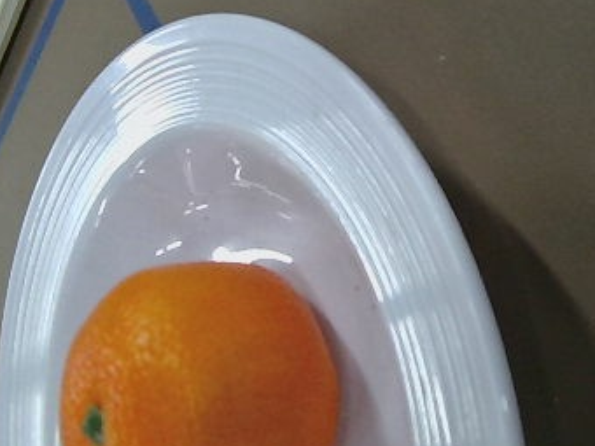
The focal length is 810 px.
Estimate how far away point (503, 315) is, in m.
0.18
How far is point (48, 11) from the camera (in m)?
0.37
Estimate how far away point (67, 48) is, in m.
0.35
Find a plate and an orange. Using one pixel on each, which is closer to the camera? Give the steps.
Plate: pixel (223, 142), depth ≈ 20.6 cm
Orange: pixel (200, 408), depth ≈ 16.5 cm
Comparison: 16.5 < 20.6
Answer: orange
